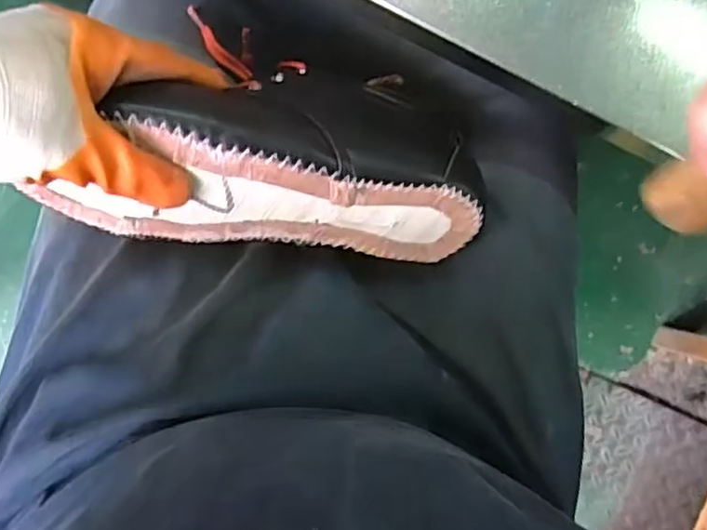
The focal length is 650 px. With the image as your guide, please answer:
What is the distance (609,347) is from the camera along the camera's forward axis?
111.9 cm

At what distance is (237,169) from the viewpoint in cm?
33.5

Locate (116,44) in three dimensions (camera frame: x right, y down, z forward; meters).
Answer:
(-0.109, -0.102, 0.303)

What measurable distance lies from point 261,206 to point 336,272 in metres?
0.08

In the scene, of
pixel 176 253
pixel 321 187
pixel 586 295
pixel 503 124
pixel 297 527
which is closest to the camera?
pixel 297 527

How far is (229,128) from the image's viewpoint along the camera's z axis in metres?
0.32

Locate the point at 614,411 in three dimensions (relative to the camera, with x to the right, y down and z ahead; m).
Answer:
(0.451, 0.253, 1.122)

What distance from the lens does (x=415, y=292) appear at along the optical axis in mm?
414

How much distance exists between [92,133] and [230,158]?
0.212 feet

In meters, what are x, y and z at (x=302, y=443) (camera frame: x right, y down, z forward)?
(-0.021, 0.075, 0.274)

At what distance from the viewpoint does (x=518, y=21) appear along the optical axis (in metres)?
0.36

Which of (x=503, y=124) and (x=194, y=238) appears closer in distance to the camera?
(x=194, y=238)

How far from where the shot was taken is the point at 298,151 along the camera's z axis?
33.6 cm

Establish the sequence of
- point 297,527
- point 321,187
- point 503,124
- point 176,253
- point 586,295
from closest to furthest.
1. point 297,527
2. point 321,187
3. point 176,253
4. point 503,124
5. point 586,295

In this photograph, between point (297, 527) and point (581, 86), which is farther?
point (581, 86)

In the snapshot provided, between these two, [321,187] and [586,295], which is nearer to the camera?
[321,187]

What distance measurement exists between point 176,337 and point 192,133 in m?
0.12

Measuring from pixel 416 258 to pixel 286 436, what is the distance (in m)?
0.16

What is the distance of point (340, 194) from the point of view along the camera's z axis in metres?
0.35

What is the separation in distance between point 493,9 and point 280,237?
0.17 m

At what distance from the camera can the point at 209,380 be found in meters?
0.36

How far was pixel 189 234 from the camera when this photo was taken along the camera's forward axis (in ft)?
1.21

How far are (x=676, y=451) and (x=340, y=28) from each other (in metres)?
1.01
